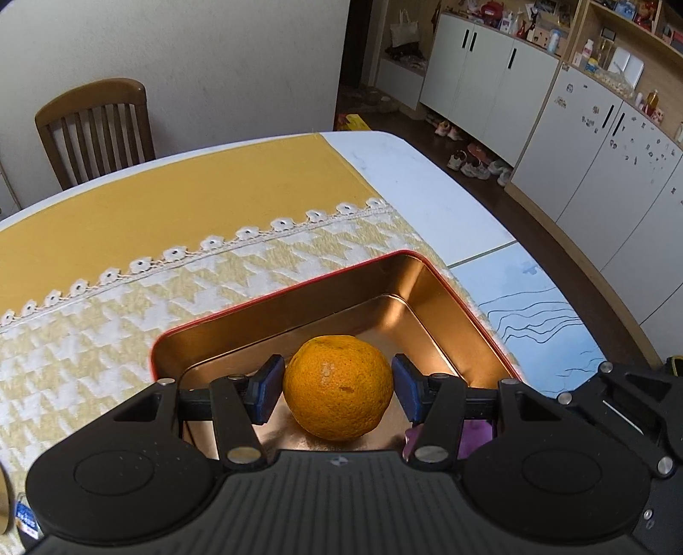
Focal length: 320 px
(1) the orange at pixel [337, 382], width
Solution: 0.047 metres
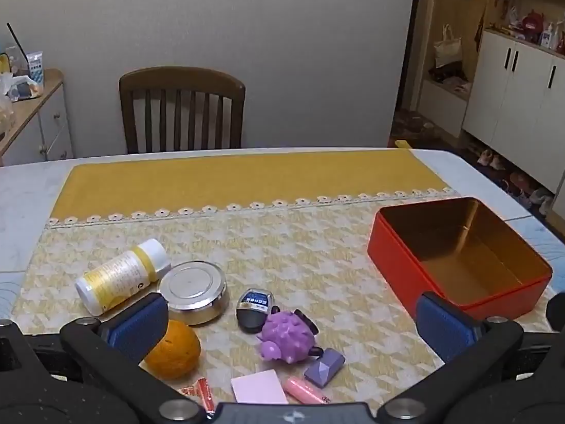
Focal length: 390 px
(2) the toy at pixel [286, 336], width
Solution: 0.049 metres
